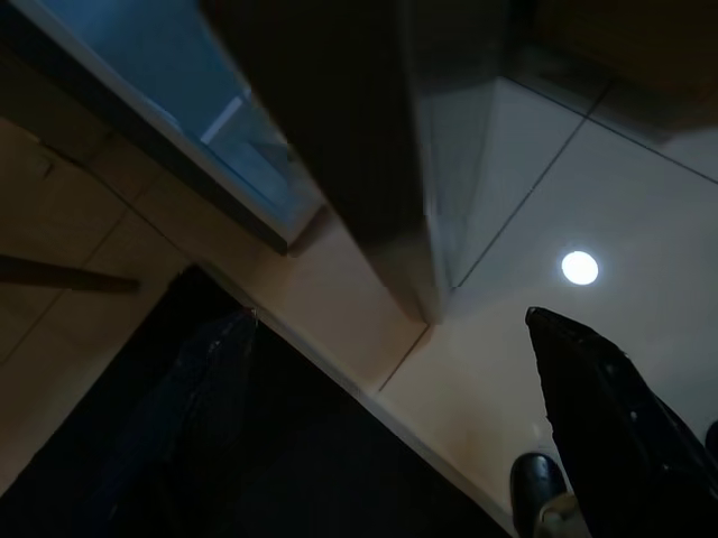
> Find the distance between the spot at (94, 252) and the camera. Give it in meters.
approximately 0.870 meters
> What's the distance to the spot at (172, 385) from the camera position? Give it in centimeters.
approximately 7.7 centimeters
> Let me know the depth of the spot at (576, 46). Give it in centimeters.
approximately 81.3 centimeters
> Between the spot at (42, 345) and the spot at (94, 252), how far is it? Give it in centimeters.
approximately 20.5 centimeters
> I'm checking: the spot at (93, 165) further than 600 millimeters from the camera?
yes
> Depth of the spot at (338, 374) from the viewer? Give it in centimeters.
approximately 71.1 centimeters
